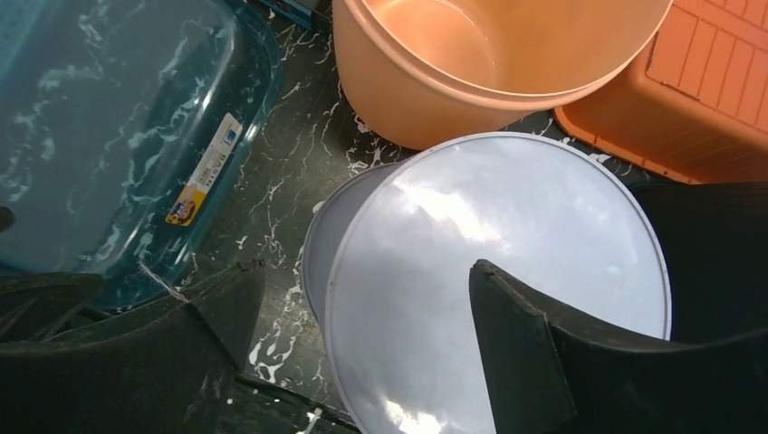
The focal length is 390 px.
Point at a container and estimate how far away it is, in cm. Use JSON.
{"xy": [441, 40], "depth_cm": 48.4}
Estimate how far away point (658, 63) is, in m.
0.40
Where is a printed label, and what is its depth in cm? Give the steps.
Position in the image: (187, 203)
Edges: (176, 224), (236, 121)
Size in pixels = sqrt((236 - 176)**2 + (224 - 121)**2) = 119 px
Real size ~ 12.3 cm
Distance from the camera = focal length * real size / size in pixels = 390 * 12.3 / 119 = 40.3 cm
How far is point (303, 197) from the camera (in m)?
0.46
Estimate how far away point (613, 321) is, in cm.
21.6
